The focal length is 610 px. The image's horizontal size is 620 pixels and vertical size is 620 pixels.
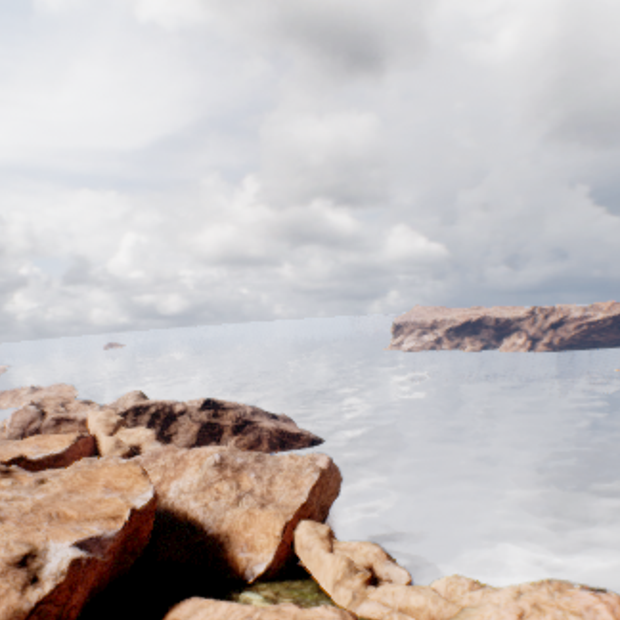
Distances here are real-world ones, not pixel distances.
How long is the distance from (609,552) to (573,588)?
29.9 meters

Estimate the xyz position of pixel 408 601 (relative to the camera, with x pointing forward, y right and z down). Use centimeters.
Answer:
(4623, 744, 2308)

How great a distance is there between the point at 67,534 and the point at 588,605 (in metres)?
33.0

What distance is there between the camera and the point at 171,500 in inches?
2675

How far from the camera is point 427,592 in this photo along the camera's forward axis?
47.6 meters

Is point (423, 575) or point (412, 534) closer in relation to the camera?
point (423, 575)

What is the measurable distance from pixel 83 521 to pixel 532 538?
4654 cm

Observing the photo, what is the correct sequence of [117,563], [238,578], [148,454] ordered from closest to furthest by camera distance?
[117,563] → [238,578] → [148,454]

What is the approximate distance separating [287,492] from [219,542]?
32.7 feet

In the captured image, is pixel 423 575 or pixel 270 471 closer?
pixel 423 575

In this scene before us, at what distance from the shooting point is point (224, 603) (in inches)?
1557

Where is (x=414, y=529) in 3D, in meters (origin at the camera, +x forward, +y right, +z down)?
(68.67, 11.48, 25.60)

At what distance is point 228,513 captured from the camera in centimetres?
6222

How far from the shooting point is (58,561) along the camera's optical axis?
36275 mm

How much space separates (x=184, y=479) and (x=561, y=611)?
47458mm

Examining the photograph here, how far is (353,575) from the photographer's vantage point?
50165 mm

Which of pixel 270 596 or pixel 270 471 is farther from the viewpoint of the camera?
pixel 270 471

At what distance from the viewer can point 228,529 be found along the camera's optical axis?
59349mm

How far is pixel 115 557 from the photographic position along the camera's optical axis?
46300 mm

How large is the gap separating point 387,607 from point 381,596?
100 centimetres

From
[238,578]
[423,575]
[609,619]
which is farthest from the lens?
[423,575]

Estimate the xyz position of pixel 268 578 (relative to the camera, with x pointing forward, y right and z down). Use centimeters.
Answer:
(5419, -399, 2546)

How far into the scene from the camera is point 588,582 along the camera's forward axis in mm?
55808
